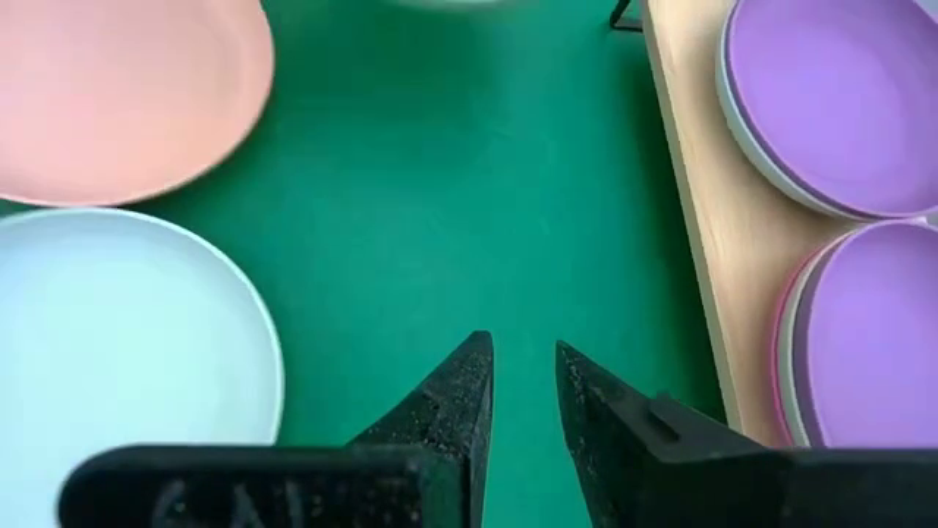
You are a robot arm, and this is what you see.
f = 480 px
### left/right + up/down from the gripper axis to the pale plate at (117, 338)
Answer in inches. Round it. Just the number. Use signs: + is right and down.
-8, 3

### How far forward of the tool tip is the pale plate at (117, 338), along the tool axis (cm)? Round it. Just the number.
12

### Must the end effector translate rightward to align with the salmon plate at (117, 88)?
no

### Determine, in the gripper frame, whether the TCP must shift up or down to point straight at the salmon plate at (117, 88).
up

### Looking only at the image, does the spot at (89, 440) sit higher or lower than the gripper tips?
lower

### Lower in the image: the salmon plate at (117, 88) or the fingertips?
the fingertips

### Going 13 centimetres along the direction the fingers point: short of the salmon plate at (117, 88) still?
yes

